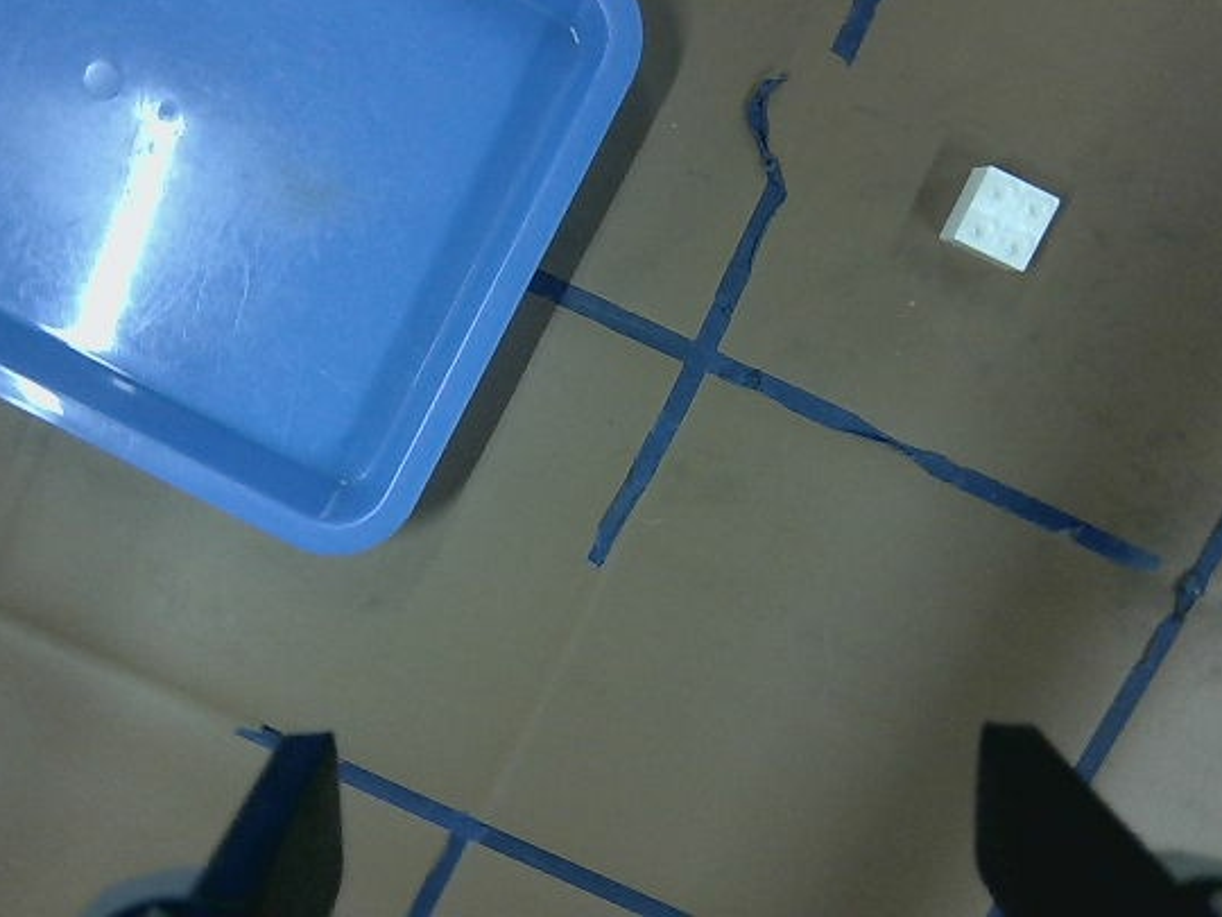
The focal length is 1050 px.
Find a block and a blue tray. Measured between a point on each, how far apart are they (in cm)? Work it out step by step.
Block: at (1001, 216), depth ≈ 41.8 cm
Blue tray: at (231, 114), depth ≈ 43.8 cm
Difference in the image plane ≈ 31.5 cm
Depth difference = 43.8 − 41.8 = 2.0 cm
Distance = √(difference in the image plane² + depth difference²) = √(31.5² + 2.0²) = 31.6 cm
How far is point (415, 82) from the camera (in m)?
0.43
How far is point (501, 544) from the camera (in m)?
0.46
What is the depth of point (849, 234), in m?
0.44
